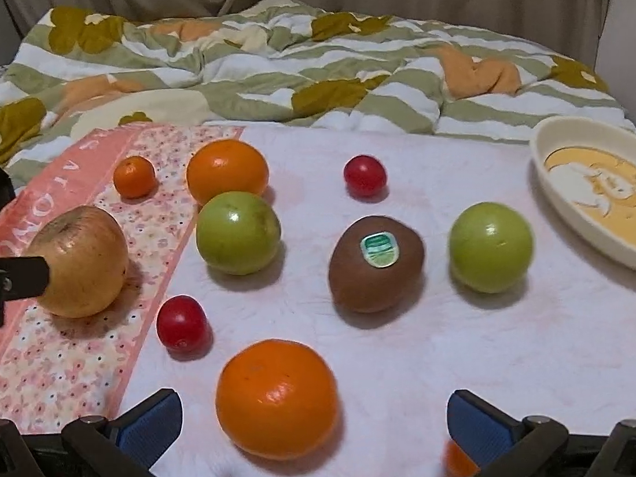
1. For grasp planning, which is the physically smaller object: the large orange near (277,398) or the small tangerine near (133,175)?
the small tangerine
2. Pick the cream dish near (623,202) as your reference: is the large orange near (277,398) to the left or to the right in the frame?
left
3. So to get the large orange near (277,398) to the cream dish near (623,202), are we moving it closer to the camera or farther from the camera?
farther
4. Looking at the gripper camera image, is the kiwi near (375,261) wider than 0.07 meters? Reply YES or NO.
NO
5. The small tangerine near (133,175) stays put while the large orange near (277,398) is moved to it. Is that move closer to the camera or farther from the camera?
farther
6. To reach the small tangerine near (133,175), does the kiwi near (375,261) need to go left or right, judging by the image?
left
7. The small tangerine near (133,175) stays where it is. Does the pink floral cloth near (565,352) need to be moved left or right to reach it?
left
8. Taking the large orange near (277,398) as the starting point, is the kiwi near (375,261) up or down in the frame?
up
